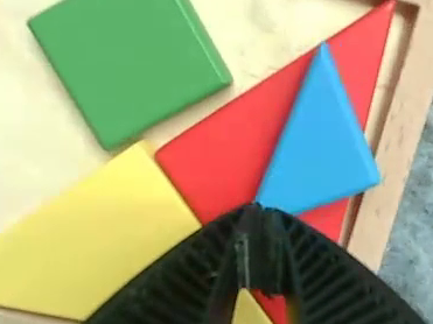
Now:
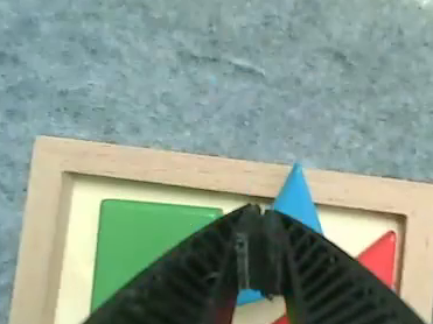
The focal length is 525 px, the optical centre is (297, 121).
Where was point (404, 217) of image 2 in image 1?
[416, 8]
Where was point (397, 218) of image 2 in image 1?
[407, 6]
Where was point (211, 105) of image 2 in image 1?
out of view
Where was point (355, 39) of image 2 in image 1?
out of view
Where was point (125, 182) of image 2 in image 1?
out of view
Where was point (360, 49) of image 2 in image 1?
out of view
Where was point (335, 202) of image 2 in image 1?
out of view
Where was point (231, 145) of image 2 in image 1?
out of view
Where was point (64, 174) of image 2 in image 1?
out of view
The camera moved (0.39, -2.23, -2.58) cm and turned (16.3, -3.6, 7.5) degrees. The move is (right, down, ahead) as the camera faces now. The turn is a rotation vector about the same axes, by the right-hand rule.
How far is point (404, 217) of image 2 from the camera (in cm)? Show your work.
In image 1: (416, 8)
Lens distortion: small
Corrected for the turn = (416, 8) rotated by (-16.3, 3.6, -7.5) degrees = (442, 142)
Parallax in y = 142 − 217 = -75 px
Pixels from centre = 142 − 121 = 21 px
Depth = (focal length × move down − pixels from centre × move ahead) ÷ parallax = (525 × (-2.23) − 21 × (-2.58)) ÷ (-75) = (-1170.75 − (-54.18)) ÷ (-75) = -1116.57 ÷ (-75) = 14.9 cm
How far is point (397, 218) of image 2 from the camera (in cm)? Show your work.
In image 1: (407, 6)
Lens distortion: small
Corrected for the turn = (407, 6) rotated by (-16.3, 3.6, -7.5) degrees = (433, 141)
Parallax in y = 141 − 218 = -77 px
Pixels from centre = 141 − 121 = 20 px
Depth = (focal length × move down − pixels from centre × move ahead) ÷ parallax = (525 × (-2.23) − 20 × (-2.58)) ÷ (-77) = (-1170.75 − (-51.6)) ÷ (-77) = -1119.15 ÷ (-77) = 14.5 cm
